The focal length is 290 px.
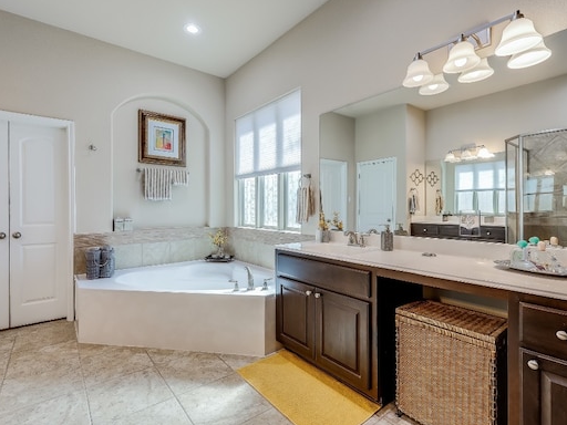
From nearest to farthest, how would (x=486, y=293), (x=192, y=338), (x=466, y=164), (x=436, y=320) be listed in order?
(x=486, y=293) → (x=436, y=320) → (x=466, y=164) → (x=192, y=338)

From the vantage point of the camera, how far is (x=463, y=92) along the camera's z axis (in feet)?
6.21

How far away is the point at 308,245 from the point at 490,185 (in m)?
1.31

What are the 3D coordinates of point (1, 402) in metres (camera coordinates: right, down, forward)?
(-1.72, 1.16, 1.71)

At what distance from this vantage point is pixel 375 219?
7.74 feet

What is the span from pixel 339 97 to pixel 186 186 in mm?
2231

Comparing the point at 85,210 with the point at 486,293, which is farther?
the point at 85,210

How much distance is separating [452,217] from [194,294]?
79.3 inches

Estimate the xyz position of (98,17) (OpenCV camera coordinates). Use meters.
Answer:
(-1.79, -1.88, 2.76)

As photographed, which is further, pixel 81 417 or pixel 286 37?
pixel 286 37

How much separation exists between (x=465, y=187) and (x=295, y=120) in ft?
5.81

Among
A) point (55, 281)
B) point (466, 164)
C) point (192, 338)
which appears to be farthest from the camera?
point (55, 281)

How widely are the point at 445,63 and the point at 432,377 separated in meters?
1.82

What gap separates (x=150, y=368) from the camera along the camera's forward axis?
2147 mm

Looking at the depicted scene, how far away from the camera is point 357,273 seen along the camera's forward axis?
1.78 m

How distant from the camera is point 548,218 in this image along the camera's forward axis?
1607 mm

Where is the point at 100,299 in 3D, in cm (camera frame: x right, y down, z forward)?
(-163, 77, 252)

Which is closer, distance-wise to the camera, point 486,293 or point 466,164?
point 486,293

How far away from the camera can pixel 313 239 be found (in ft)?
9.39

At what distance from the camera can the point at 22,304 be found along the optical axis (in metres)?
2.85

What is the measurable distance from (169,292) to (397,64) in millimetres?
2527

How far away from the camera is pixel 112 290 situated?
2.51 metres

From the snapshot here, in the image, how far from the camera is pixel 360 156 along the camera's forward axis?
2478mm
